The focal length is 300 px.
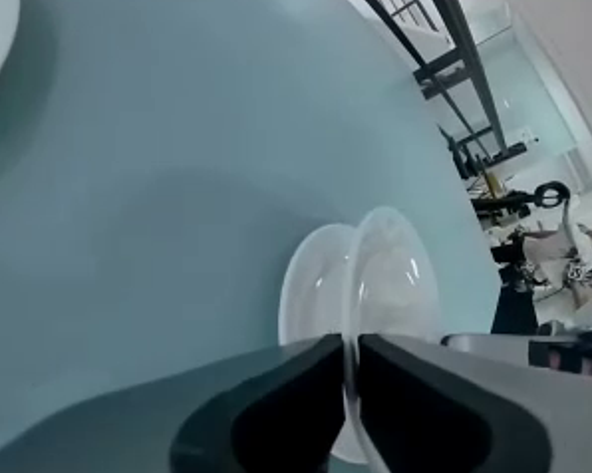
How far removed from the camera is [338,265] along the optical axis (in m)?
0.20

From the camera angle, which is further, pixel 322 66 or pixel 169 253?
pixel 322 66

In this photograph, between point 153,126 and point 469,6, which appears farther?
point 469,6

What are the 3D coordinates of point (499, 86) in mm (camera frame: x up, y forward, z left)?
(2600, 4125, -3578)

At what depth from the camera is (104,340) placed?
0.10m

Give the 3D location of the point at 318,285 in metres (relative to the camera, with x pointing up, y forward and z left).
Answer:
(-0.030, 0.183, -0.013)

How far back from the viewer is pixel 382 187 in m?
0.32

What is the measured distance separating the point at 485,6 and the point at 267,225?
5.19 m

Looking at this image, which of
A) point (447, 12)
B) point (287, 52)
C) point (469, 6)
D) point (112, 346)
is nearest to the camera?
point (112, 346)

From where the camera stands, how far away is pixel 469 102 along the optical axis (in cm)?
442.4

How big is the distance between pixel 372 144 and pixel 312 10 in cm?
22.5

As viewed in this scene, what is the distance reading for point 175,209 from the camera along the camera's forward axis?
136mm

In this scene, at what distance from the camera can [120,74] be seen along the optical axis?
0.421 feet

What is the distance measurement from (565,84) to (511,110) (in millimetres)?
1557

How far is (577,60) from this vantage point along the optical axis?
241.0 cm

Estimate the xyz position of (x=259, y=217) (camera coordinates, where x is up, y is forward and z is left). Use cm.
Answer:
(1.1, 17.3, 2.1)

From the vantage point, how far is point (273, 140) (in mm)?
204

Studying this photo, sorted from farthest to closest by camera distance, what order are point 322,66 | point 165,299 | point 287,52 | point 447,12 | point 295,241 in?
point 447,12 → point 322,66 → point 287,52 → point 295,241 → point 165,299

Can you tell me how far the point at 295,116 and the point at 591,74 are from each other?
4.64 m

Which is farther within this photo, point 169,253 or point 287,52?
point 287,52

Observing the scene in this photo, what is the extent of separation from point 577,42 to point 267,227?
15.967 ft

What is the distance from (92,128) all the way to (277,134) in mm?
124

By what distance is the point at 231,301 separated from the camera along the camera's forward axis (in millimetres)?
144
